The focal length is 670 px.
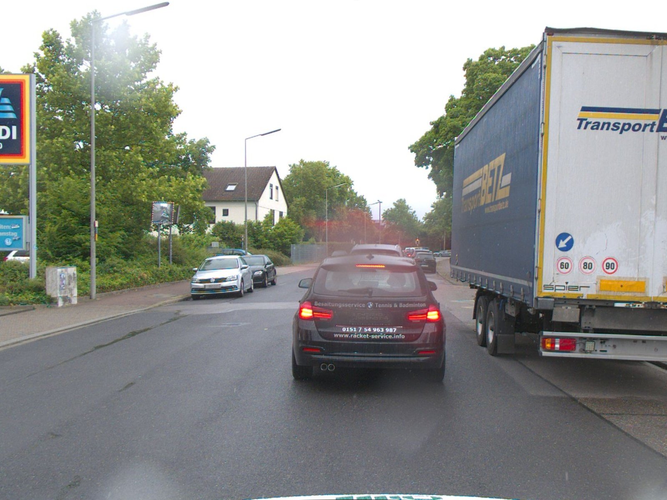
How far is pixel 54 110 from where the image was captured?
2973cm

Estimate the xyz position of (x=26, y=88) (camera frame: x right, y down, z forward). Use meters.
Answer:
(-8.68, -4.35, 19.29)

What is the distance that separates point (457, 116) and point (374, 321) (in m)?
32.5

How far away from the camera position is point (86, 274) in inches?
897

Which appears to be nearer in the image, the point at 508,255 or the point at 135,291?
the point at 508,255

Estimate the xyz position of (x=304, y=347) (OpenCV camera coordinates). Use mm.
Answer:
(-301, 977, 7066)

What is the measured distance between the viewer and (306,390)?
7.01 m

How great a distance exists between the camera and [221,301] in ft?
70.3

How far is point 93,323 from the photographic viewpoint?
1541 centimetres

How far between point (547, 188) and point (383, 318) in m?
2.22

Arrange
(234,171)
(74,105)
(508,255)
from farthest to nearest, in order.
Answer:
(234,171), (74,105), (508,255)

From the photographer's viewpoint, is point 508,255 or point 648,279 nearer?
point 648,279

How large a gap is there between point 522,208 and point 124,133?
28.9 meters

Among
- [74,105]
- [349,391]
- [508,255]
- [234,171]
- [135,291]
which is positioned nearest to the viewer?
[349,391]

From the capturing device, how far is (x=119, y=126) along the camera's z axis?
31.8 meters

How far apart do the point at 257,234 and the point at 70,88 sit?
119 ft

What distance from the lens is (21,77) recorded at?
19309 millimetres

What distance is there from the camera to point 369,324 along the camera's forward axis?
7.02m

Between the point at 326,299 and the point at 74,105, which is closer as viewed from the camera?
the point at 326,299

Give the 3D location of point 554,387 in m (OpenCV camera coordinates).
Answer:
(2.47, 1.46, 7.45)

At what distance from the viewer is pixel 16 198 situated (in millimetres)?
28240

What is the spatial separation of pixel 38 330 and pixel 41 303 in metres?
4.47

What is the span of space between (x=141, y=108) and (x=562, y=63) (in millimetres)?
24901
